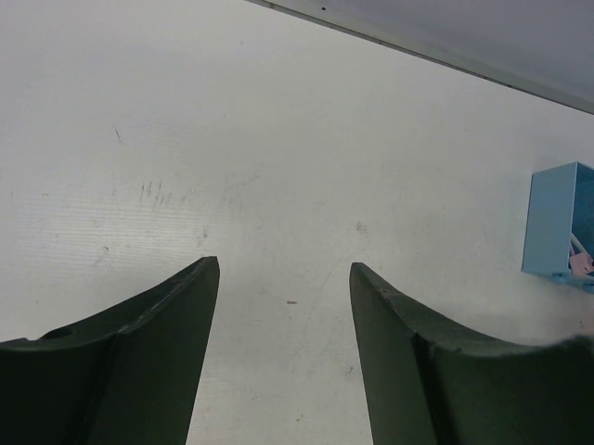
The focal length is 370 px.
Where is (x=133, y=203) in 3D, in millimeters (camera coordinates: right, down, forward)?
(-164, -24, 368)

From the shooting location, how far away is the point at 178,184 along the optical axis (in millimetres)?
386

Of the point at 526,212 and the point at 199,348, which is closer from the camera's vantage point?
the point at 199,348

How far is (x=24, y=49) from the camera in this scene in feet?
1.127

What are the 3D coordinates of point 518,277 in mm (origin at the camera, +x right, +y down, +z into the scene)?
(346, 79, 561)

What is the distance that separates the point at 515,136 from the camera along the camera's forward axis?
1.931 feet

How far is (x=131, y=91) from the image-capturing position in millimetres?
376

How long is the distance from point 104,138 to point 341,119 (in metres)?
0.276

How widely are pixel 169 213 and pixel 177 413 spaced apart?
301 millimetres

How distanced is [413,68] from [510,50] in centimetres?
18.1

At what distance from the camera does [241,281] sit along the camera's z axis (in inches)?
15.81

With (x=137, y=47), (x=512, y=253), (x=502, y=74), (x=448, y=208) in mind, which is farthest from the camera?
(x=502, y=74)

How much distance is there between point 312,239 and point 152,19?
0.300m

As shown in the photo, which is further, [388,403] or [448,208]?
[448,208]

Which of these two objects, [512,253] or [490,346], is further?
[512,253]

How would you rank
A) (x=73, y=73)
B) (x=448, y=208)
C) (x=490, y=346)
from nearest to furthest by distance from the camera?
(x=490, y=346)
(x=73, y=73)
(x=448, y=208)

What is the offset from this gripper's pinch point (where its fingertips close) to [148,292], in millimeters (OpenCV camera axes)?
(-37, 2, -46)

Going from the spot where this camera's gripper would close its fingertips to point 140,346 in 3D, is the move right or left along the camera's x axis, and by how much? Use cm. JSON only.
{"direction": "left", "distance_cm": 2.8}

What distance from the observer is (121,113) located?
0.371 metres

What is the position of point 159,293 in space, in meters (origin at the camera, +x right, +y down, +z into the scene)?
(-0.038, 0.019, 0.102)

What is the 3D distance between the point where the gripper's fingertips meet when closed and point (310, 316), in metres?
0.293

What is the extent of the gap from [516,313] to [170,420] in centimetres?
59.4

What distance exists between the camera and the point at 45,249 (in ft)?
1.101

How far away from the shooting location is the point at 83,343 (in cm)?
6.3

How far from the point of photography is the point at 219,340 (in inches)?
15.23

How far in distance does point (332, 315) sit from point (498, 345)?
38.2 centimetres

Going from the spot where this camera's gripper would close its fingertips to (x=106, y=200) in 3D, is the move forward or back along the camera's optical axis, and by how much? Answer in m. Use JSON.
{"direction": "forward", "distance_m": 0.209}
